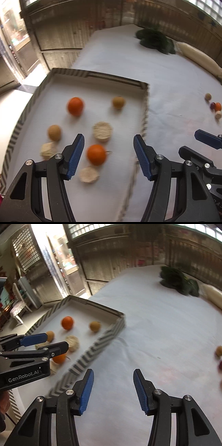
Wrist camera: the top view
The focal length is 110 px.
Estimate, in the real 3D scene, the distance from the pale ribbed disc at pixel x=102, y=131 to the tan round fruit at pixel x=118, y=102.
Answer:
Around 0.059 m.
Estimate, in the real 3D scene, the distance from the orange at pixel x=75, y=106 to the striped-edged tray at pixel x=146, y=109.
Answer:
Around 0.118 m.
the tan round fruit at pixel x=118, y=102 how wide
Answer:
Around 0.024 m.
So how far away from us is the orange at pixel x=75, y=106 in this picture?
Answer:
Around 0.170 m.
